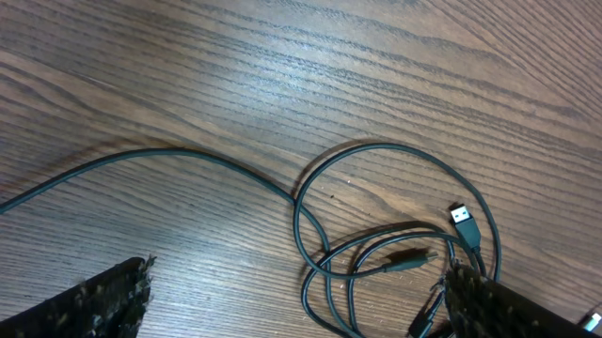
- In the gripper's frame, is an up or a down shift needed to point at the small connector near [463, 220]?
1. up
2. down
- 2.
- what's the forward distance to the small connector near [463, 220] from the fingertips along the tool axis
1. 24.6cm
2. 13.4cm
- 2.
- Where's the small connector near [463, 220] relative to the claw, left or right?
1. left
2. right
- 2.
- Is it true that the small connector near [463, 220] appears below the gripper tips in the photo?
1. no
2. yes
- 1.
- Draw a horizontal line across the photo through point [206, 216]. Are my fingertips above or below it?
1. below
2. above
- 1.
